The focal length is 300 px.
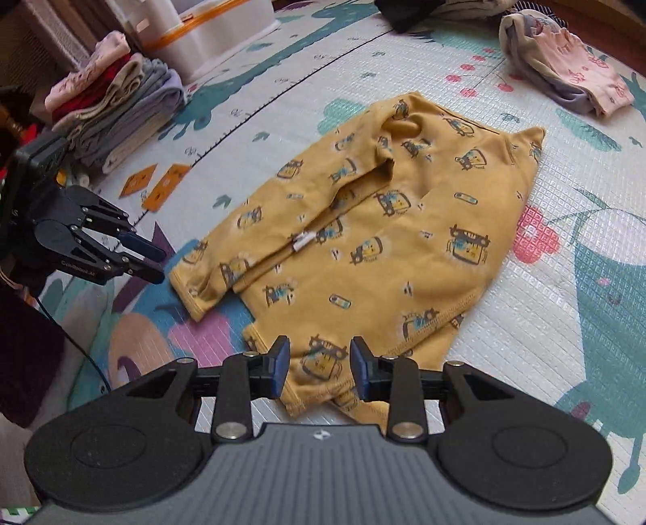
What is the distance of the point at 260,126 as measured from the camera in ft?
1.30

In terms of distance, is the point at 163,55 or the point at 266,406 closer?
the point at 266,406

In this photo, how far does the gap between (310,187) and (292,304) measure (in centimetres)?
12.1

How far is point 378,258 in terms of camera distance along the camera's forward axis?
23.2cm

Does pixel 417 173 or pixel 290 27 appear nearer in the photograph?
pixel 417 173

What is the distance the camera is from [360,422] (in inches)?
7.31

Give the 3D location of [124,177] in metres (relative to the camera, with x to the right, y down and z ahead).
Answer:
(-0.382, -0.186, 0.480)

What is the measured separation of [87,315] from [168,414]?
39.3cm

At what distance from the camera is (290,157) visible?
337mm

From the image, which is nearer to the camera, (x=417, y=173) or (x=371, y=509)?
(x=371, y=509)

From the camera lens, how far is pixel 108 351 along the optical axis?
0.29 m

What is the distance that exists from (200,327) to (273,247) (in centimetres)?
10.3

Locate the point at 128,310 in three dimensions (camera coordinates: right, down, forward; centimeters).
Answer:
(-23.0, 4.6, 30.7)

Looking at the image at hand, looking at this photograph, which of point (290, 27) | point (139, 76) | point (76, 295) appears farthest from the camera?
point (290, 27)

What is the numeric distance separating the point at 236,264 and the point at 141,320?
0.464 feet

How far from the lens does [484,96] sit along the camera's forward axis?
0.997 ft

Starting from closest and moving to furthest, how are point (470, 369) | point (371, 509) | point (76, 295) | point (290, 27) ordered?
point (371, 509) → point (470, 369) → point (76, 295) → point (290, 27)

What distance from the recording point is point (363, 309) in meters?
0.22

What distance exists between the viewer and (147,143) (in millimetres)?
514

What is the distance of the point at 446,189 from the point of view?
0.23 m

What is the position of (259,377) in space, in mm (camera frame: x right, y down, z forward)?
(-19, 34, 91)

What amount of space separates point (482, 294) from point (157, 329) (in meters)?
0.31

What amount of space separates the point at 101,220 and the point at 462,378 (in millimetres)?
338
